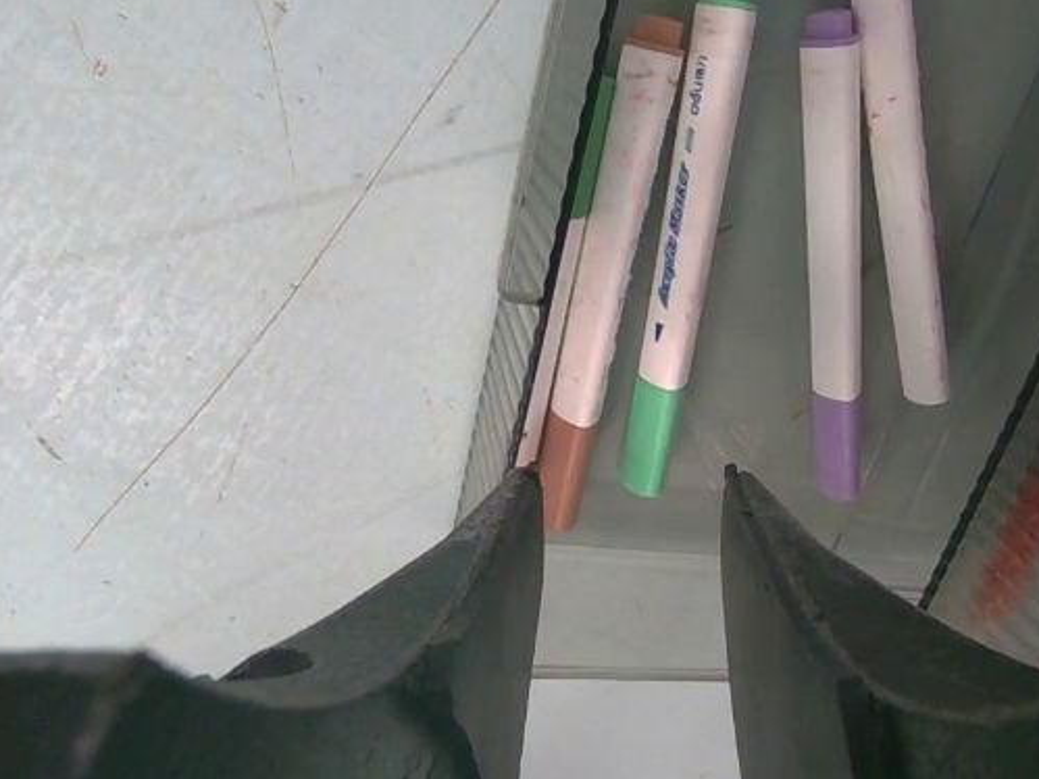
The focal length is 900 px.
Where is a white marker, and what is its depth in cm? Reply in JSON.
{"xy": [831, 38], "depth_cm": 19.3}
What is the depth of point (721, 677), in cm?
28.3
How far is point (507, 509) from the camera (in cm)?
11.9
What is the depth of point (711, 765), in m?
0.30
